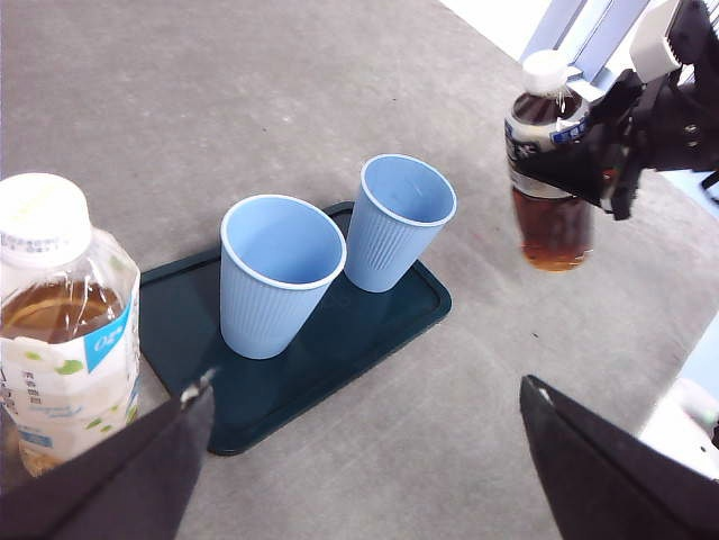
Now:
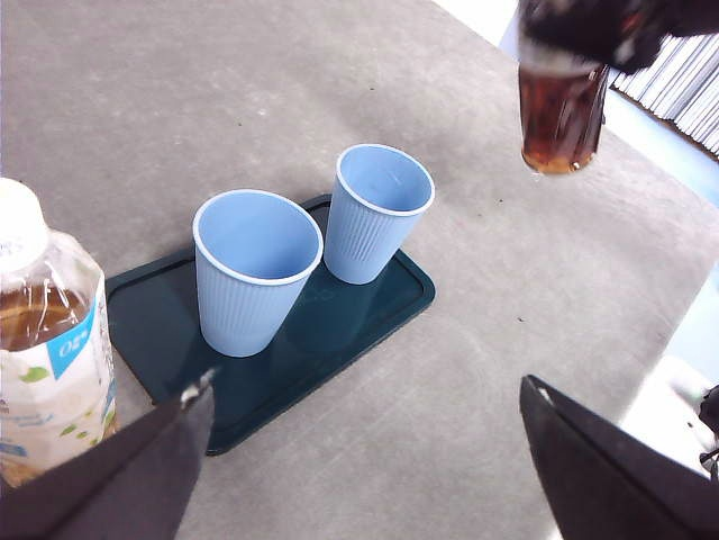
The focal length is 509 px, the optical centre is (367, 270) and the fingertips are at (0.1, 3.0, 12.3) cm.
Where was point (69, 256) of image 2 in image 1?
[109, 253]
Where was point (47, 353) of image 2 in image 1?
[83, 347]
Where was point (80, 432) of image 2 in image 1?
[105, 426]
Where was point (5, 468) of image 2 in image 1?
[28, 458]
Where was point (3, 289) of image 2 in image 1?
[46, 282]
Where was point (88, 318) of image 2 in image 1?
[123, 315]
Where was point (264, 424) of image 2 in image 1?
[280, 427]
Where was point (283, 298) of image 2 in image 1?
[305, 303]
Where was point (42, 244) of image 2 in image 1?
[85, 241]
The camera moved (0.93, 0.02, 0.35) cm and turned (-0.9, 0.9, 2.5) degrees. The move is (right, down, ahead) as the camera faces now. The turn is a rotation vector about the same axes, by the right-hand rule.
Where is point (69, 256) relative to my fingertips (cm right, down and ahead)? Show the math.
Match in image 1: (109, 253)
Lens distortion: small
With the camera's turn undone = (109, 253) rotated by (0.9, -0.9, -2.5) degrees = (98, 256)
Disparity in x = 98 − 69 = 29 px
Pixels from centre = 98 − 367 = -269 px
Depth = (focal length × move right − pixels from centre × move ahead) ÷ disparity = (509 × 0.93 − (-269) × 0.35) ÷ 29 = (473.37 − (-94.15)) ÷ 29 = 567.52 ÷ 29 = 19.6 cm
Right of the camera = (x − centre x) × depth ÷ focal length = (69 − 367) × 19.6 ÷ 509 = -11.5 cm
Down from the camera = (y − centre y) × depth ÷ focal length = (256 − 270) × 19.6 ÷ 509 = -0.5 cm
From the fingertips = (right, down, depth) − fingertips = (-11.5, -0.5, 19.6) − (0.1, 3.0, 12.3) = (-11.6, -3.5, 7.3) cm
Between the fingers? no
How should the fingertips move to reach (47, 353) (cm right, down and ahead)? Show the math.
Match in image 1: (83, 347)
Lens distortion: small
With the camera's turn undone = (83, 347) rotated by (0.9, -0.9, -2.5) degrees = (77, 352)
Disparity in x = 77 − 47 = 30 px
Pixels from centre = 77 − 367 = -290 px
Depth = (focal length × move right − pixels from centre × move ahead) ÷ disparity = (509 × 0.93 − (-290) × 0.35) ÷ 30 = (473.37 − (-101.5)) ÷ 30 = 574.87 ÷ 30 = 19.2 cm
Right of the camera = (x − centre x) × depth ÷ focal length = (47 − 367) × 19.2 ÷ 509 = -12.1 cm
Down from the camera = (y − centre y) × depth ÷ focal length = (353 − 270) × 19.2 ÷ 509 = 3.1 cm
From the fingertips = (right, down, depth) − fingertips = (-12.1, 3.1, 19.2) − (0.1, 3.0, 12.3) = (-12.2, 0.1, 6.9) cm
Between the fingers? no
